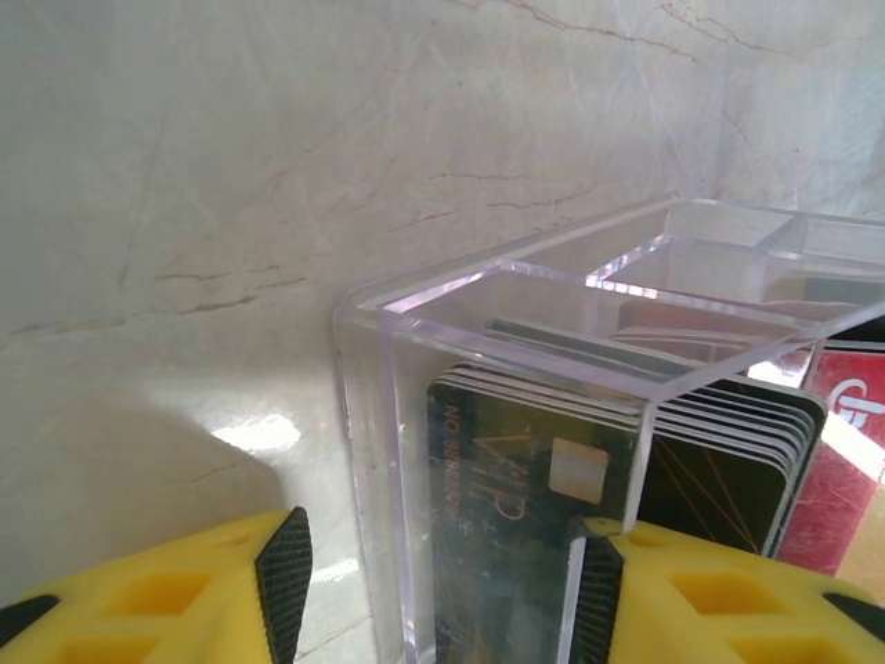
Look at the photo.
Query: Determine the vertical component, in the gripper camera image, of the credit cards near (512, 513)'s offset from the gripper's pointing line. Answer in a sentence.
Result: On the wrist cam picture, the credit cards near (512, 513) is away from where the fingers aim, vertically, by 0.5 cm up.
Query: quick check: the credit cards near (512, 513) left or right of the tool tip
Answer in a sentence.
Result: The credit cards near (512, 513) lies to the gripper's right.
